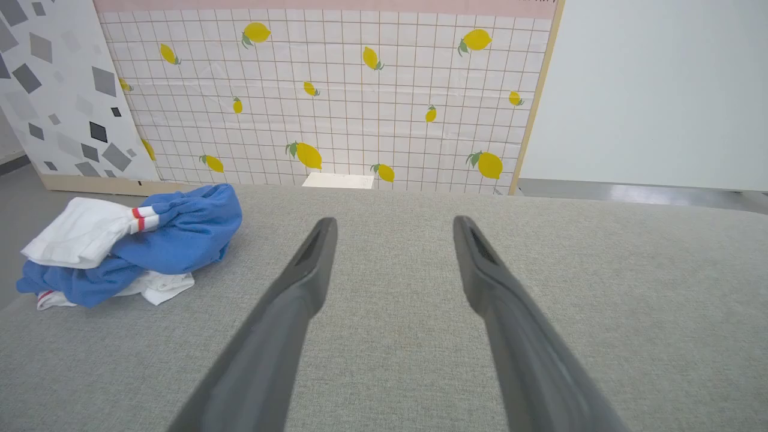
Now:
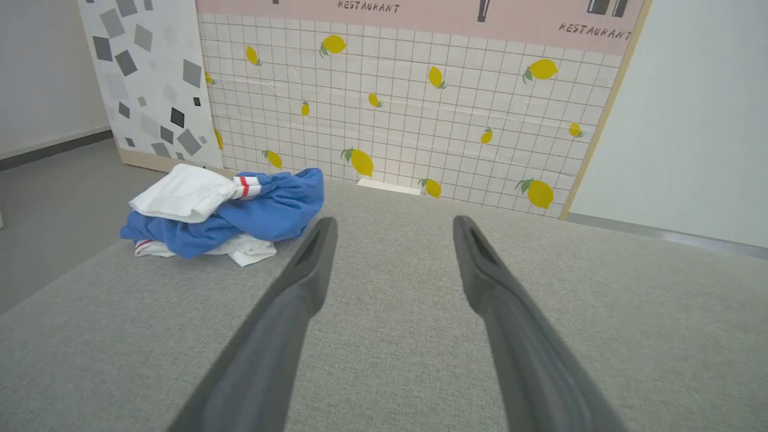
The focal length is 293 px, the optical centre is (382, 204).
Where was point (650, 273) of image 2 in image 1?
[586, 241]
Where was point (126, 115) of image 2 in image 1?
[39, 137]
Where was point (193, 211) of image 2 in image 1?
[81, 257]
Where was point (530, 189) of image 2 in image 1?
[480, 162]
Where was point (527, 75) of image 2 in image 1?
[462, 48]
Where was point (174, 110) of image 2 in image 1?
[92, 124]
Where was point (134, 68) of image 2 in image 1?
[38, 83]
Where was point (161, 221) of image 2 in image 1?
[56, 270]
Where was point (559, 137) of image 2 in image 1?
[501, 107]
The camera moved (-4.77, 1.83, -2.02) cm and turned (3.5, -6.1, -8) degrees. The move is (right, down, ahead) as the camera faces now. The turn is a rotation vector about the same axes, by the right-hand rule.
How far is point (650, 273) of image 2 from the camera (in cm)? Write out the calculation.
Same point in image 1: (586, 241)
Lens distortion: too large to triangulate
Depth by eye ≈ 33.2 cm
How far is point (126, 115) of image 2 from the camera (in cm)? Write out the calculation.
Same point in image 1: (39, 137)
Lens distortion: too large to triangulate
Depth by eye ≈ 115.2 cm
